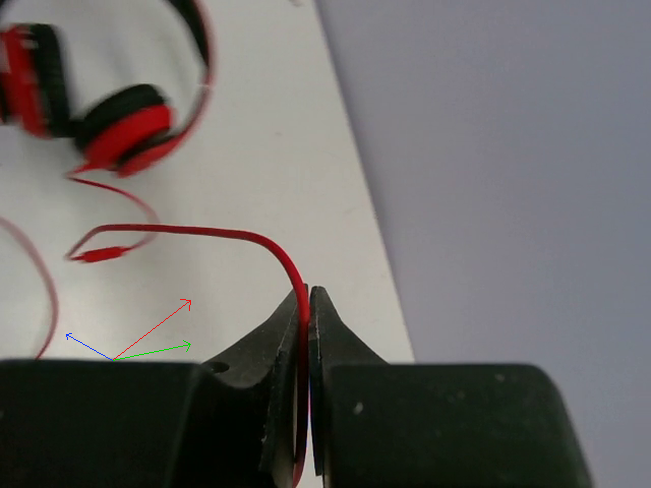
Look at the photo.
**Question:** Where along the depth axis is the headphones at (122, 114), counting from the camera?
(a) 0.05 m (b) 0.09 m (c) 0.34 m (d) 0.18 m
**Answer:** (c)

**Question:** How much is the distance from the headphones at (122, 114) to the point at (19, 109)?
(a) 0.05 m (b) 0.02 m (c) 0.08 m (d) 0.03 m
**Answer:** (c)

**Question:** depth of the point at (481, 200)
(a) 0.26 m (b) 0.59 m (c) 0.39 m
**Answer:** (b)

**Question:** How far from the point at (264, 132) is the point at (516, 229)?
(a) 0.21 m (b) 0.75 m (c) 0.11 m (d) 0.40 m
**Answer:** (d)

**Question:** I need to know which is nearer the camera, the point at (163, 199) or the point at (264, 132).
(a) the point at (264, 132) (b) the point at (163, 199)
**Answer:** (b)

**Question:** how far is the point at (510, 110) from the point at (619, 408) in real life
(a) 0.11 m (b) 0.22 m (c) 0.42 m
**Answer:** (c)

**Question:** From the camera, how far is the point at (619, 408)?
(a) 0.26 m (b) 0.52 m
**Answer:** (b)

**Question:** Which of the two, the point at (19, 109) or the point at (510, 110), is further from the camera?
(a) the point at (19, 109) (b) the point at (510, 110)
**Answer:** (b)

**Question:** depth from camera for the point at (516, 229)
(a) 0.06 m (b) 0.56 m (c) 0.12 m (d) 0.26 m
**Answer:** (b)

